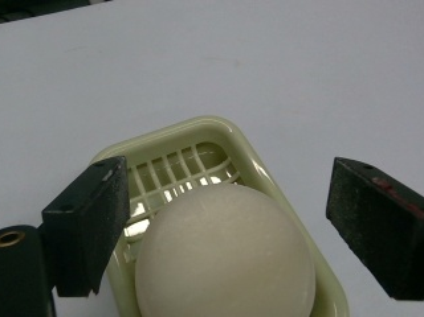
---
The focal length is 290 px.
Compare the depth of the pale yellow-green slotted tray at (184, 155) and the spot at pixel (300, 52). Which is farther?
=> the spot at pixel (300, 52)
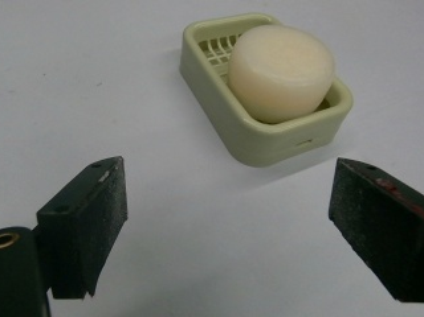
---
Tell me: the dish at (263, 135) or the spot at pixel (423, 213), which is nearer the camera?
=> the spot at pixel (423, 213)
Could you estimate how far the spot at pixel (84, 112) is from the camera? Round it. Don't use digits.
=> twenty centimetres
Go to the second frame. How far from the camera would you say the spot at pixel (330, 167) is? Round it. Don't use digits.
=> twenty centimetres
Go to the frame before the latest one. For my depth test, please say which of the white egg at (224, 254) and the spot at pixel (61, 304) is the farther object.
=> the spot at pixel (61, 304)
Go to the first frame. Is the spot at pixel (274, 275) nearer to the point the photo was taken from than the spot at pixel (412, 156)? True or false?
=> true
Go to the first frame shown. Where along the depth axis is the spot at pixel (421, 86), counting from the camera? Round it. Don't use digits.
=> twenty-three centimetres
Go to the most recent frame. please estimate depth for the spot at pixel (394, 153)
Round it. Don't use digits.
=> twenty-one centimetres
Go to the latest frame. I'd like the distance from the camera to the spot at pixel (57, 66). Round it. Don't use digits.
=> twenty-two centimetres
